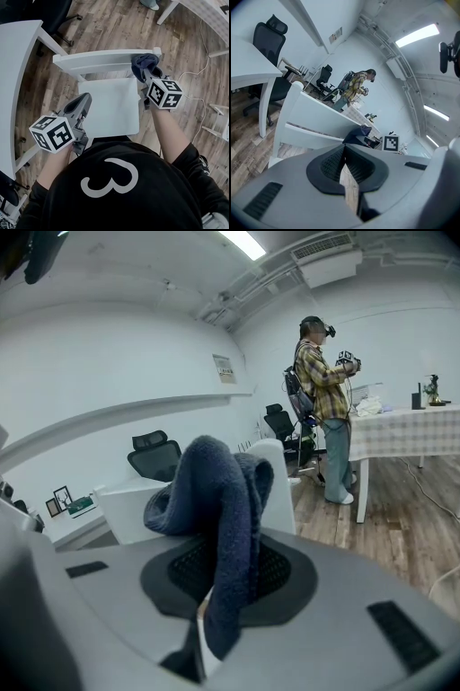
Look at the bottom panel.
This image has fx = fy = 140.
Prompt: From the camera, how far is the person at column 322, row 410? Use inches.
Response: I'd estimate 32.6in.

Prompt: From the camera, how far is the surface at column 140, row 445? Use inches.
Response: I'd estimate 44.8in.

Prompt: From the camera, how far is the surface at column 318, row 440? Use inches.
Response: I'd estimate 85.4in.

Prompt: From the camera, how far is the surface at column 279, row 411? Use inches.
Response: I'd estimate 91.1in.

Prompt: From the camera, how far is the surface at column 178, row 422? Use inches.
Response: I'd estimate 64.5in.

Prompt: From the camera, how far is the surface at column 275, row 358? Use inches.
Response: I'd estimate 80.6in.

